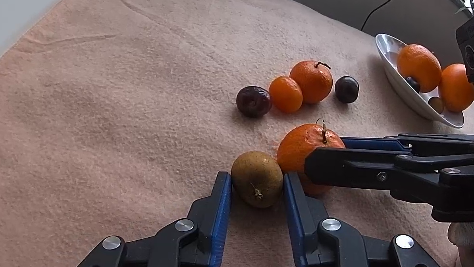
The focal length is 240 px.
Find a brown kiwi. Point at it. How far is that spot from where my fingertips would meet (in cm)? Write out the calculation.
Where the fingertips would meet: pixel (257, 180), depth: about 13.1 cm
Brown kiwi: pixel (257, 178), depth: about 11.5 cm
Forward = object depth - fingertip depth = 11.5 - 13.1 = -1.6 cm
Right of the fingertips: about 0.0 cm
Down from the fingertips: about -0.5 cm
Distance = sqrt(forward^2 + right^2 + down^2) = sqrt((-1.6)^2 + 0.0^2 + (-0.5)^2) = 1.7 cm
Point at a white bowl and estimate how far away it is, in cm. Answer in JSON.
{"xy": [394, 74], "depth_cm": 25.2}
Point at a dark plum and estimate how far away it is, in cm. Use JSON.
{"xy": [253, 101], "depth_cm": 16.1}
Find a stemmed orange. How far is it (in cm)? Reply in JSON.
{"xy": [304, 148], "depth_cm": 12.6}
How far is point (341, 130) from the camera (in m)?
0.19
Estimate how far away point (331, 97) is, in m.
0.22
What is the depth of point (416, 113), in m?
0.27
